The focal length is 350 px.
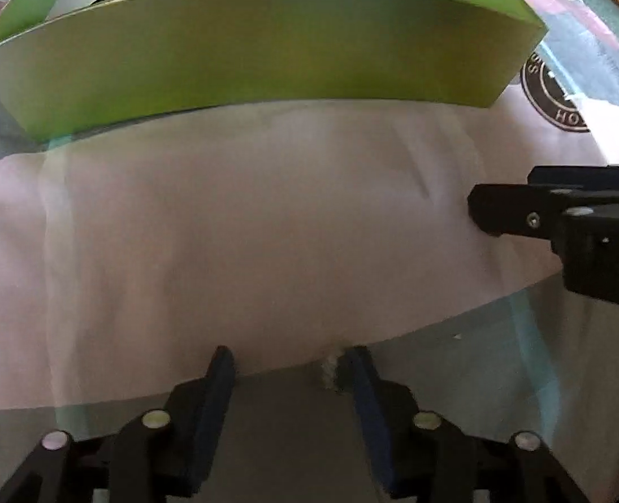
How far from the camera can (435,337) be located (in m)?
0.133

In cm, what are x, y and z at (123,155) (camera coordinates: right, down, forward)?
(-8.6, -4.6, 14.1)

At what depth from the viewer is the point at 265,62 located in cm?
13.5

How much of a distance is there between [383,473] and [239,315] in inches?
3.09

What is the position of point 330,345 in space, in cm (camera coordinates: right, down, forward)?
(0.8, 3.5, 12.7)

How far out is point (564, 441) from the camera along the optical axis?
12.0 centimetres

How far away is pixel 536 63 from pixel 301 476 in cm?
29.6

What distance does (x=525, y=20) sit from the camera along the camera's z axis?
0.115m

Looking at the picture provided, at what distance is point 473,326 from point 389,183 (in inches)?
2.92

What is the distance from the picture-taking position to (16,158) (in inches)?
5.15

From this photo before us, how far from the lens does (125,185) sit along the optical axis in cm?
13.6

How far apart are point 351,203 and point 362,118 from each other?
0.050m

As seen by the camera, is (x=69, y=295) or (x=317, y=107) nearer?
(x=69, y=295)

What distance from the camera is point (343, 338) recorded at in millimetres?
128

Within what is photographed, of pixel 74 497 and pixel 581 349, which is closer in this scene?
pixel 74 497

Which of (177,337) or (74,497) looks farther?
(177,337)

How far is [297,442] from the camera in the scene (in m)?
0.113

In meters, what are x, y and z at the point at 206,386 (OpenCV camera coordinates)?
(-0.029, 0.038, 0.090)

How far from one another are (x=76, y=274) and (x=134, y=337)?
0.039 m

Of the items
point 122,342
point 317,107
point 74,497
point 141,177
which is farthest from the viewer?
point 317,107

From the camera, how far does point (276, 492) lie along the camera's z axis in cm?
10.4

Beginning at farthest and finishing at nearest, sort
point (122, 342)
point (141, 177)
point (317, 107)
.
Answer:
point (317, 107)
point (141, 177)
point (122, 342)

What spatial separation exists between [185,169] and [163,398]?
95 millimetres
